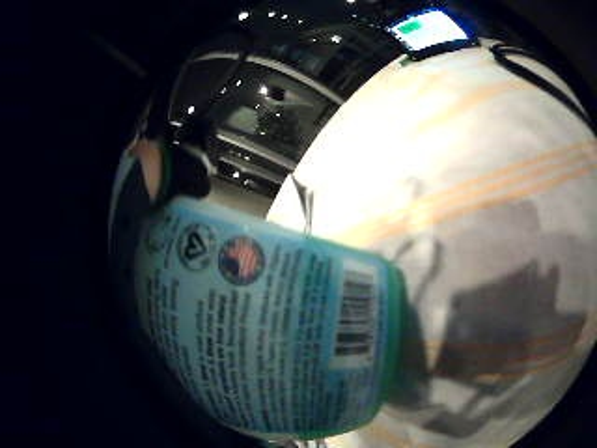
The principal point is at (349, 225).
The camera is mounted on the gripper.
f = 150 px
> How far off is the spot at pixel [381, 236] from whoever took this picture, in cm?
~11.2 cm
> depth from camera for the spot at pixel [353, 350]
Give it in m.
~0.052 m
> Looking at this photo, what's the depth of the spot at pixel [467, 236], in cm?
~6.7 cm
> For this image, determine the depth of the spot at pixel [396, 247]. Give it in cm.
~10.0 cm
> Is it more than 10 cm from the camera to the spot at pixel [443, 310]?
No
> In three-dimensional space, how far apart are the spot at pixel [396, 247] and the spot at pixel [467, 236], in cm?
~4.7 cm
